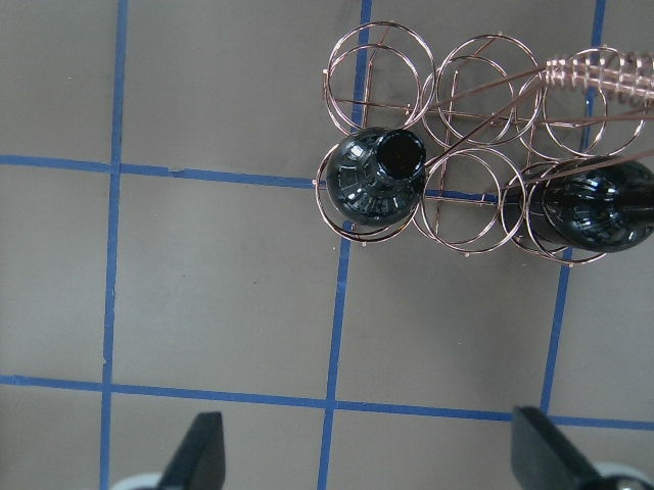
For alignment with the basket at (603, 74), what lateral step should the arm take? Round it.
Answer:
Laterally, the basket at (603, 74) lies away from the gripper tips by 0.09 m to the right.
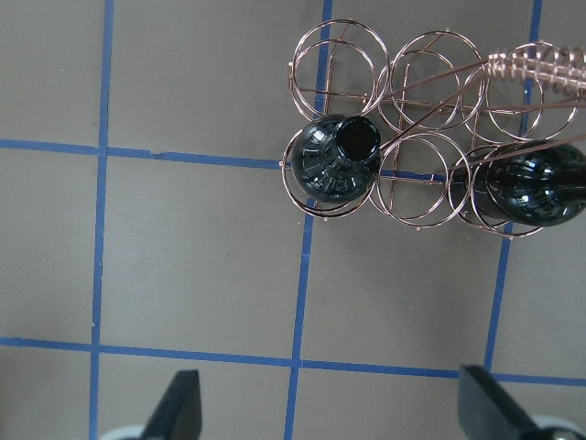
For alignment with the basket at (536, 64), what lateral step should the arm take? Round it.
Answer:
Laterally, the basket at (536, 64) lies away from the gripper tips by 0.09 m to the right.
